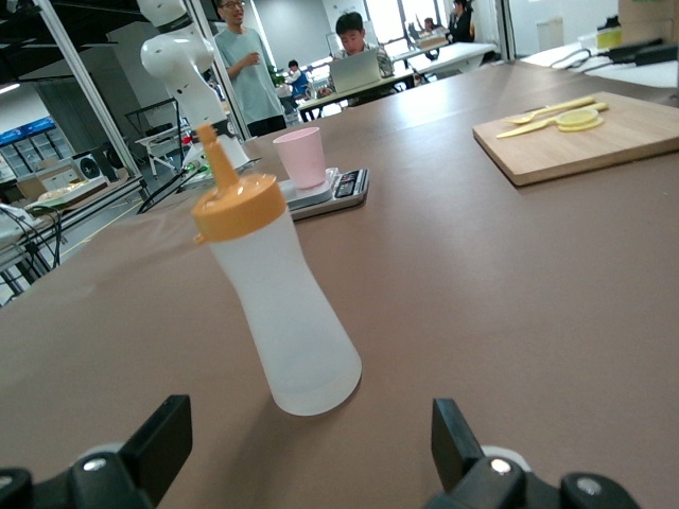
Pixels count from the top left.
Compared to 100 mm, is the cup at column 298, row 147 wider? Write 1 for yes and 0 for no. 0
Identify whichever of the bottle and the cup at column 298, row 147 lies farther from the camera. the cup
Next, the distance between the bottle at column 310, row 360 and the orange cap at column 244, row 204. about 114 mm
